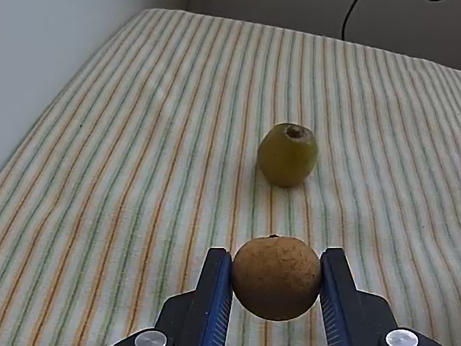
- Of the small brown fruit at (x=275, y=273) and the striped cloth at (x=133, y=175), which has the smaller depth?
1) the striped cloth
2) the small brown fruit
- 2)
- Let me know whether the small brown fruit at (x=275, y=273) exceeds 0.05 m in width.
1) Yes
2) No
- 2)
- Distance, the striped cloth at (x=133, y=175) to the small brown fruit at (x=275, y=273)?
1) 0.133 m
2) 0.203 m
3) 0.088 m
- 1)
